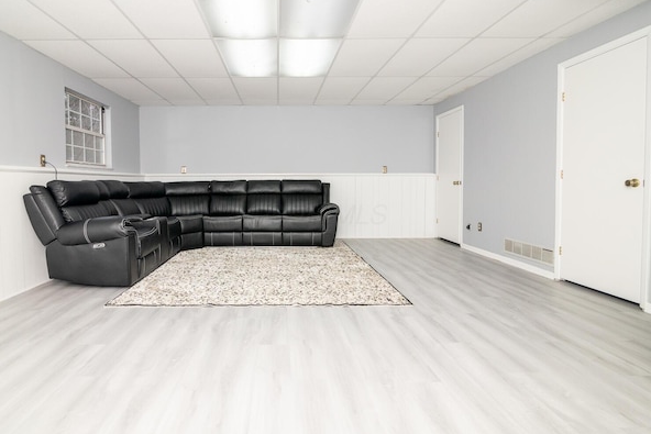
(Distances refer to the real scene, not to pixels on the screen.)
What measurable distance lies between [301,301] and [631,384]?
1.95 meters

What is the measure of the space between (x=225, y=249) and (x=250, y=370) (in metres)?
3.48

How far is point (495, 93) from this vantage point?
15.3 feet

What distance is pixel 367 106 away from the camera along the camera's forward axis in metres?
6.40

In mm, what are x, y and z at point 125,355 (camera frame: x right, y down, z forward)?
(-1067, 739, 1924)

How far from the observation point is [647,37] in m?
2.75

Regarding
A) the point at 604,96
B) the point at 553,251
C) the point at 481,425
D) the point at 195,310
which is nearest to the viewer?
the point at 481,425

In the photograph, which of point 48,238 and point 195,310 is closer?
point 195,310

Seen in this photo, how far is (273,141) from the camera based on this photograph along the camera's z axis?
6400mm

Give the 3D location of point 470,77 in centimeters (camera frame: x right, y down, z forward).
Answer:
(186, -180, 472)

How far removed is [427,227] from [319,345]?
193 inches

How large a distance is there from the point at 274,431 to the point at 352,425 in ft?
0.97

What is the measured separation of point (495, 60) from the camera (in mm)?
4098

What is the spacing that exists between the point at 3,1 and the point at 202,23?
139 centimetres

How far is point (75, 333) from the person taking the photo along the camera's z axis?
2208 mm

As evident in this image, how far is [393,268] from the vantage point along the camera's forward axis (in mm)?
4088

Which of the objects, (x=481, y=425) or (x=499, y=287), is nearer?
(x=481, y=425)

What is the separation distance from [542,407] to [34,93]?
4.66 m

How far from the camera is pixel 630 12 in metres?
2.88

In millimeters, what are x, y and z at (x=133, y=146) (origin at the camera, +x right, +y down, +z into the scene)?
(-3210, -1178, 5989)

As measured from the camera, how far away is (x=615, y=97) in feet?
9.90

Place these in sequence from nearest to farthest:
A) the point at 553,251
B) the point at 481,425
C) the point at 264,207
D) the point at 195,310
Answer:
the point at 481,425 → the point at 195,310 → the point at 553,251 → the point at 264,207
